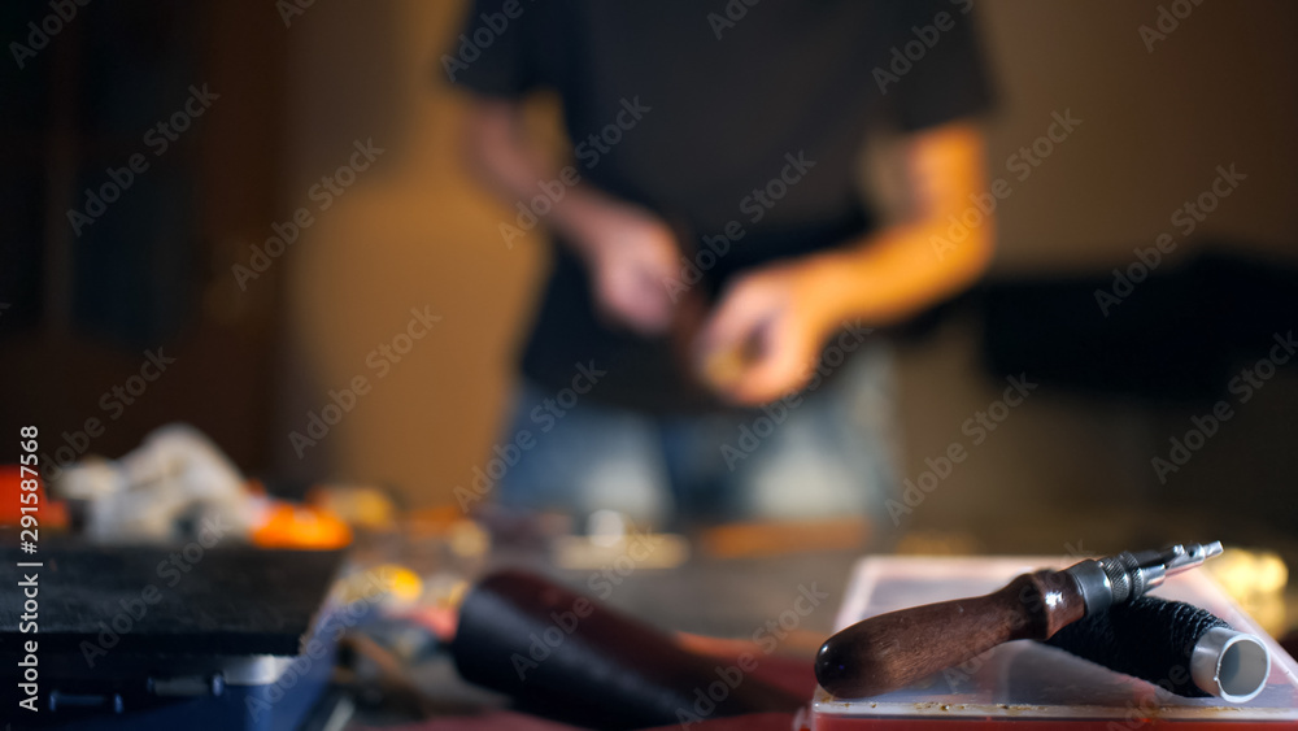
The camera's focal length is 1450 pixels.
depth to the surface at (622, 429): 1.2m
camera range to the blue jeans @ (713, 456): 1.2m
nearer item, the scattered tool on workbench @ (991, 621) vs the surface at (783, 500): The scattered tool on workbench @ (991, 621)
